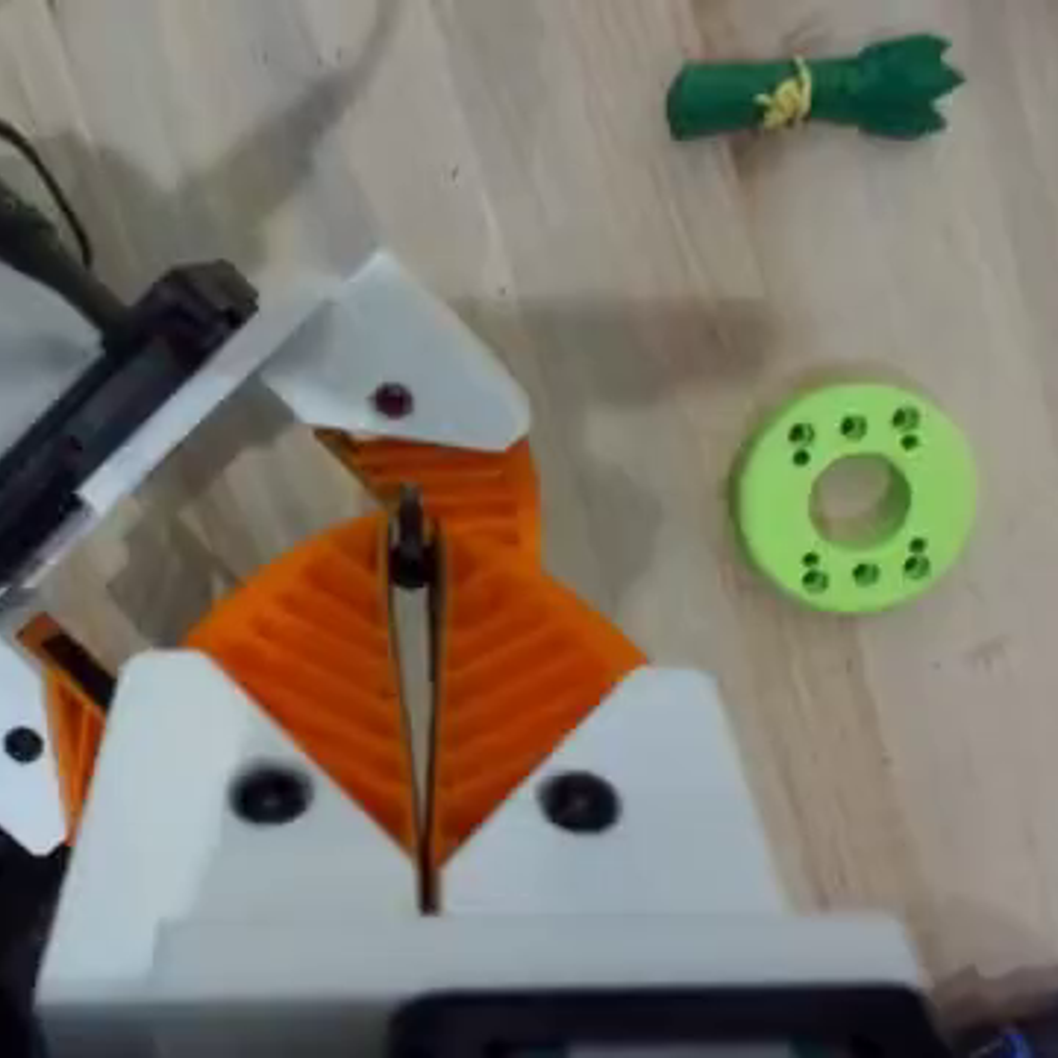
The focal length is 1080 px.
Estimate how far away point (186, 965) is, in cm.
10.4
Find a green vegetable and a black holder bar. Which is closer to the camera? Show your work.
Green vegetable: pixel (815, 86), depth ~ 38.2 cm
Black holder bar: pixel (83, 442), depth ~ 23.8 cm
Comparison: 23.8 < 38.2
Answer: black holder bar
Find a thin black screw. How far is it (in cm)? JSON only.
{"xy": [409, 530], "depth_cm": 18.4}
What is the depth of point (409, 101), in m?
0.409
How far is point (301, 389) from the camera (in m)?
0.246
